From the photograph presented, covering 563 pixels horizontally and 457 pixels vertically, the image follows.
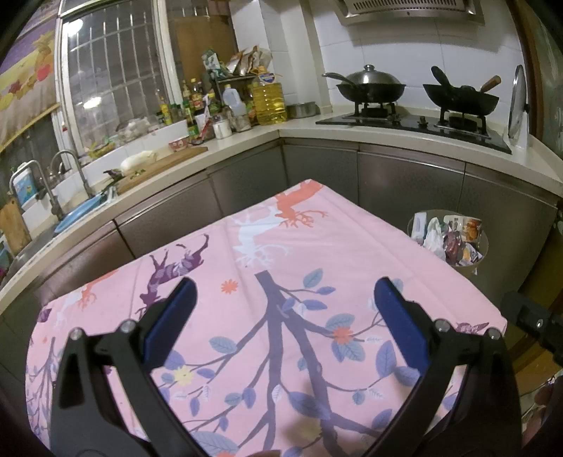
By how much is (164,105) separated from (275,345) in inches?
51.04

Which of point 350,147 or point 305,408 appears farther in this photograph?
point 350,147

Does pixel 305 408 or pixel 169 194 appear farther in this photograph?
pixel 169 194

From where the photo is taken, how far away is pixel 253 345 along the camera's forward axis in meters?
0.259

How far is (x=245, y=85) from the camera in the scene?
3.549ft

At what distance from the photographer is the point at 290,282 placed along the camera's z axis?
343 mm

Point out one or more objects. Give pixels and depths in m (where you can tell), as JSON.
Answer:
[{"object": "worktop", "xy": [302, 124]}, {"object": "pink tablecloth", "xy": [281, 252], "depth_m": 0.404}]

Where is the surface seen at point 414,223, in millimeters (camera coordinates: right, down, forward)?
(288, -1, 421)

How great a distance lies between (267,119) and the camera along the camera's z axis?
1.071 m

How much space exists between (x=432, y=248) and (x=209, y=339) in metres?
0.439

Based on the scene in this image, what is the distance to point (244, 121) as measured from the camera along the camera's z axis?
1016 millimetres

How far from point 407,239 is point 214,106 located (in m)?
1.101

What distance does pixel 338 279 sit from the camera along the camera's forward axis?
330mm

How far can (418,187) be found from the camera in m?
0.584

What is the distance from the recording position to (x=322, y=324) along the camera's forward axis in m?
0.270

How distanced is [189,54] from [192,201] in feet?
3.422

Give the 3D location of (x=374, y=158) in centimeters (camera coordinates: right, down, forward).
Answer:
(29.7, -21.7, 65.8)

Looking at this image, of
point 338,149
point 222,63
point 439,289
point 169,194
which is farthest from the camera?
point 222,63
